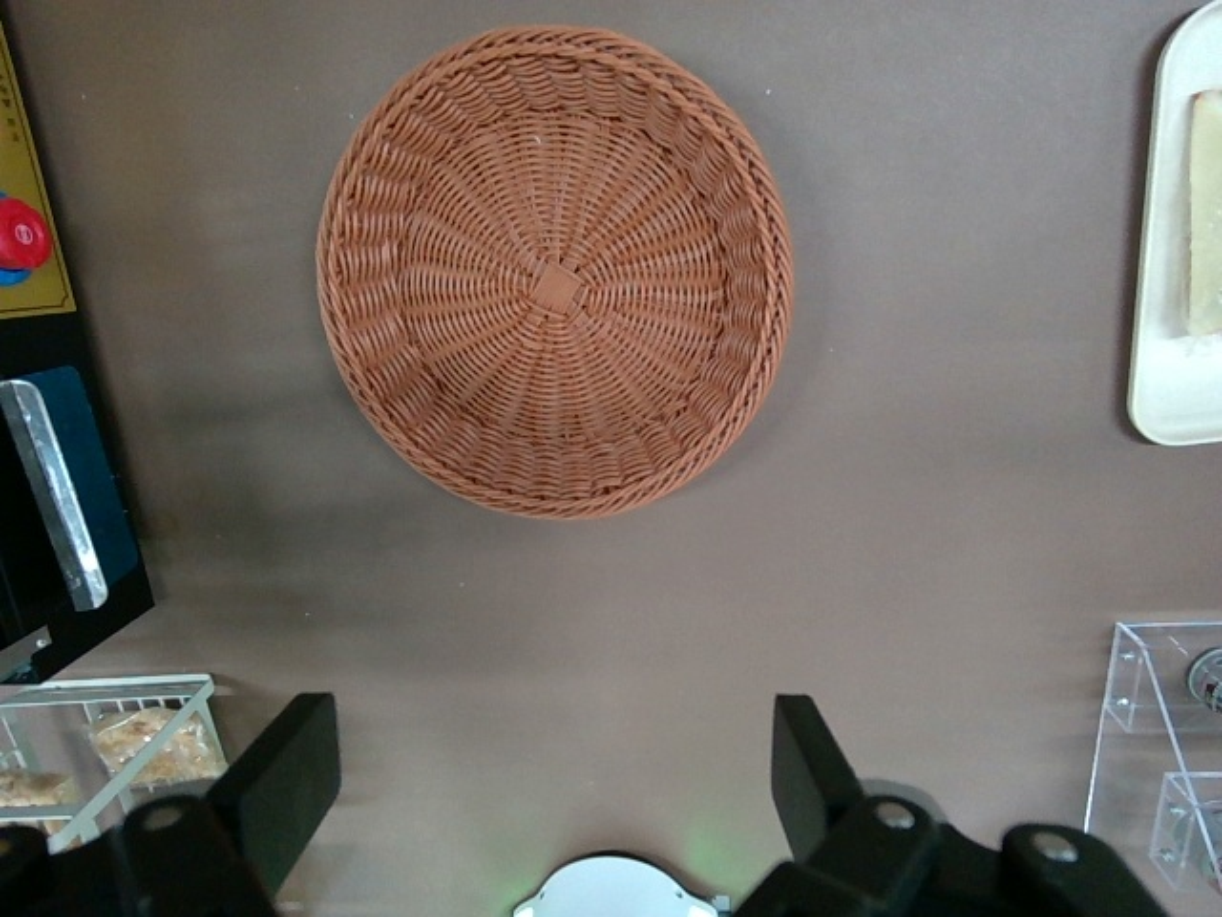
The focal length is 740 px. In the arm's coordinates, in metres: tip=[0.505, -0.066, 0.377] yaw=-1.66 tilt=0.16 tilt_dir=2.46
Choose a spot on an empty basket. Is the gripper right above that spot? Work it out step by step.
Empty basket: pixel (554, 268)
Spot straight below the gripper: (643, 388)
Offset right in the picture ≈ -0.058 m
Offset up in the picture ≈ 0.080 m
Picture right, in the arm's axes = (cos(yaw), sin(yaw)) = (cos(-1.66), sin(-1.66)) = (-0.089, -0.996)
Picture up, in the arm's axes = (-sin(yaw), cos(yaw)) = (0.996, -0.089)
Move = offset right × picture right + offset up × picture up = -0.058 × (-0.089, -0.996) + 0.080 × (0.996, -0.089) = (0.085, 0.051) m
Target = tip + move = (0.505, -0.066) + (0.085, 0.051) = (0.590, -0.015) m
Distance to move = √(0.085² + 0.051²) = 0.099 m
Lined up (within 0.02 m)? 0.099 ≥ 0.02, so no
